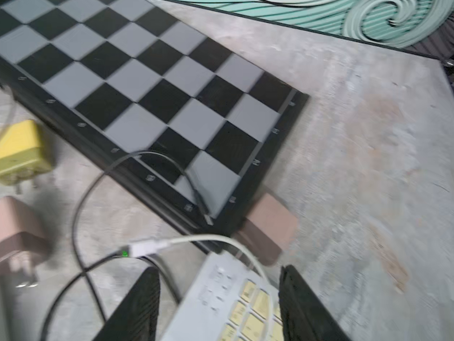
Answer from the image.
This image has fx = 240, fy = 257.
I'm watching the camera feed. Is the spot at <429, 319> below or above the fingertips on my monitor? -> below
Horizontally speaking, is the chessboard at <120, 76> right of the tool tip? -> no
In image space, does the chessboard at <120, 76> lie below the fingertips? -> no
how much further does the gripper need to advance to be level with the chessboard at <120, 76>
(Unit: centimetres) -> 18.5 centimetres
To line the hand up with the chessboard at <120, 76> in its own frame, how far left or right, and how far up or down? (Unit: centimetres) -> left: 9.8 centimetres, then up: 3.2 centimetres
